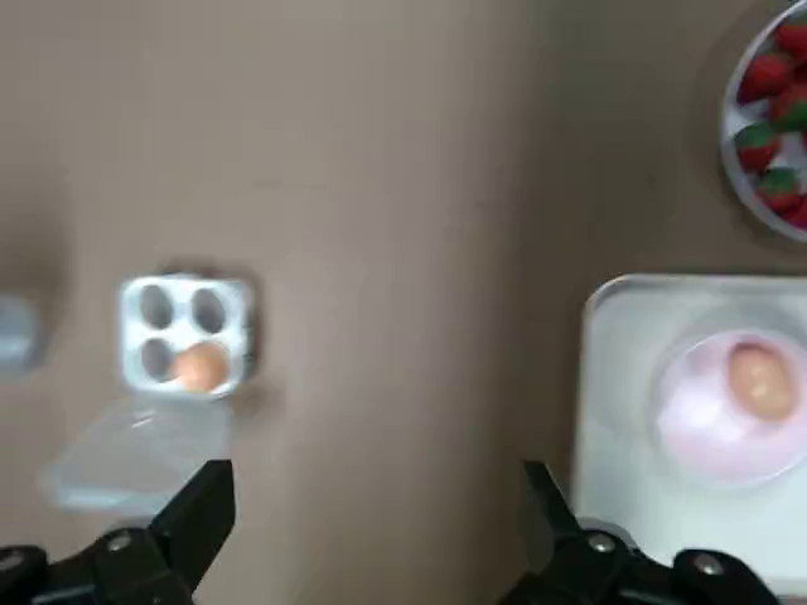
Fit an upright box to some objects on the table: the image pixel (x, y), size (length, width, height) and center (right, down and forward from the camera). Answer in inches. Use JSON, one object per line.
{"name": "egg carton", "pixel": [160, 316], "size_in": [4.5, 4.1, 1.1], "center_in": [-7.4, 1.1, 16.9]}

